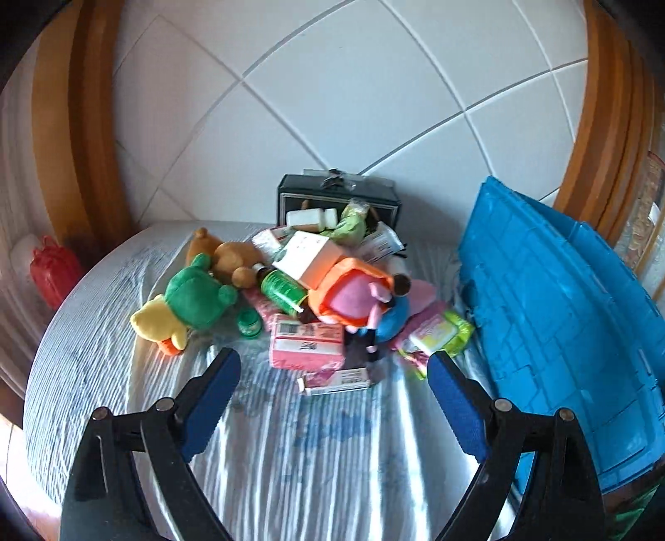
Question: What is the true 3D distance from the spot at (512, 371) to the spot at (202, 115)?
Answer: Roughly 0.881 m.

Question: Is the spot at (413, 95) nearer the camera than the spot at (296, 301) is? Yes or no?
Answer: No.

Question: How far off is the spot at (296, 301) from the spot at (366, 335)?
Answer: Roughly 0.125 m.

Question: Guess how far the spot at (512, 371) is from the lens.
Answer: Roughly 0.305 m.

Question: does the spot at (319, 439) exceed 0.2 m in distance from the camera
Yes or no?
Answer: Yes.

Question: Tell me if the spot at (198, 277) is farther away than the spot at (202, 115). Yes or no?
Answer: No.

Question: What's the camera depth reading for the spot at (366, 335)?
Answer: Roughly 0.405 m.

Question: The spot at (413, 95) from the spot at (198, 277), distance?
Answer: Roughly 0.648 m.

